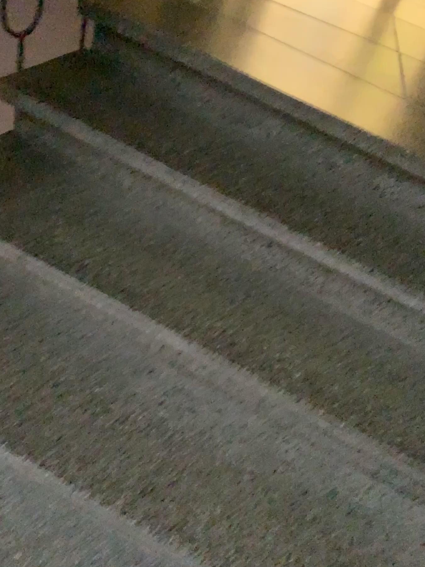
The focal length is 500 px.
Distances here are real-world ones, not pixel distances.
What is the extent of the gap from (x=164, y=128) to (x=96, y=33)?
0.37m

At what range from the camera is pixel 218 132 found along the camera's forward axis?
139 centimetres

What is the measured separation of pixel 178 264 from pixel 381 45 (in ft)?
4.84

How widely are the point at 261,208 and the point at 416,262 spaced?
38 centimetres

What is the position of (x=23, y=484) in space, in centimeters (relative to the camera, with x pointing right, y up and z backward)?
(-40, -42, -106)

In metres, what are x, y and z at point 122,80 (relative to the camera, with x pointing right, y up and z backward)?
(-0.26, 0.58, -1.42)

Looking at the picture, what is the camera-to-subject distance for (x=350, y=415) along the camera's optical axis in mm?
1023

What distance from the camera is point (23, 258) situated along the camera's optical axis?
3.66 ft

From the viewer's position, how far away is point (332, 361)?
1112 millimetres

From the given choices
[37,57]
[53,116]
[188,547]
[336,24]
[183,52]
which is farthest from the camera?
[37,57]

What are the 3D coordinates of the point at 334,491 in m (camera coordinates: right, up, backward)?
(0.26, -0.44, -1.07)

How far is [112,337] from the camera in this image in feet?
3.90

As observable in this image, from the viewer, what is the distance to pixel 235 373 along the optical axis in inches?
41.1

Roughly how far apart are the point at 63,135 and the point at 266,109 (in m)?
0.53

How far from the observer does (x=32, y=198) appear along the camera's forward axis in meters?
1.23

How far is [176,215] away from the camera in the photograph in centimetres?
129

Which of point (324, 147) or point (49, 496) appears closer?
point (49, 496)

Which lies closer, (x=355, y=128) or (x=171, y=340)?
(x=171, y=340)

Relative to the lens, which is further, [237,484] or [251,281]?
[251,281]

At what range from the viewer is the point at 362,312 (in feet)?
4.00

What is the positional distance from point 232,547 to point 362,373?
0.45 meters

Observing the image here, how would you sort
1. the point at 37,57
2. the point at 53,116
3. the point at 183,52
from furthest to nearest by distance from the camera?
1. the point at 37,57
2. the point at 183,52
3. the point at 53,116

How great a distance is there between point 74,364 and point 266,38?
1203 mm
